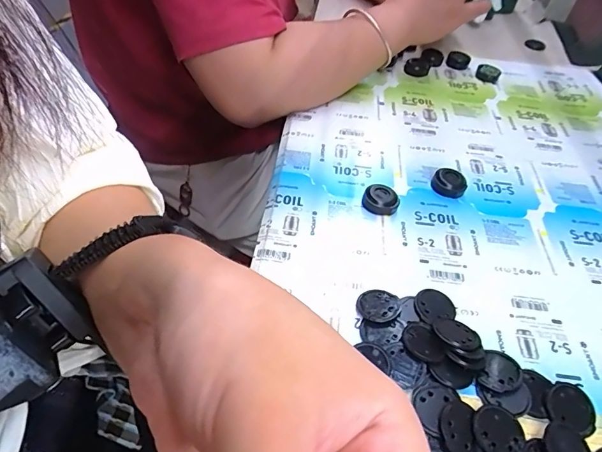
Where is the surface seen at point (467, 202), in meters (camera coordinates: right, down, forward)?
(0.151, -0.021, 0.383)

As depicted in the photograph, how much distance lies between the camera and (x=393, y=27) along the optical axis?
1.700 feet

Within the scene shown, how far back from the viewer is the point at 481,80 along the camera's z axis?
0.54 metres

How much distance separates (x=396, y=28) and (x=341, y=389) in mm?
514

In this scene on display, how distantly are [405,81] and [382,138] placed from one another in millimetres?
132

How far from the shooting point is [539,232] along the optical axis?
1.191ft

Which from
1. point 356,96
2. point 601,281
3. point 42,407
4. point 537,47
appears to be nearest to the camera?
point 42,407

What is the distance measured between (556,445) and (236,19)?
0.41 meters

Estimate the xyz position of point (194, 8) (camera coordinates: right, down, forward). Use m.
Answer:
(-0.097, -0.199, 0.386)

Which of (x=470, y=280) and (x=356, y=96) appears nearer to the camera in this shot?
(x=470, y=280)

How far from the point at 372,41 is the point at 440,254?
26.9 cm

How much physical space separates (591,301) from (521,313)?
0.201 ft

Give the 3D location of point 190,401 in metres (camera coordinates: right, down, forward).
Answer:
(-0.023, 0.037, 0.089)

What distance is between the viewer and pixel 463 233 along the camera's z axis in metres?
0.35

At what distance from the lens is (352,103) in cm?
47.9

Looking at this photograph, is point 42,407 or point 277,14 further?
point 277,14

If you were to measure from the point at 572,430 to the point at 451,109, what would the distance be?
34.7cm

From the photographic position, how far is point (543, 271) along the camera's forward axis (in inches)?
13.11

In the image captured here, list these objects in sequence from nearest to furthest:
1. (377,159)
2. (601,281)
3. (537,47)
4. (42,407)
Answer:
(42,407)
(601,281)
(377,159)
(537,47)

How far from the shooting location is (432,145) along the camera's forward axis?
1.415 feet

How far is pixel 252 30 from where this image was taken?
394mm

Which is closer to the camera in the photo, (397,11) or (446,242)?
(446,242)

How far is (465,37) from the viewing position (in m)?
0.67
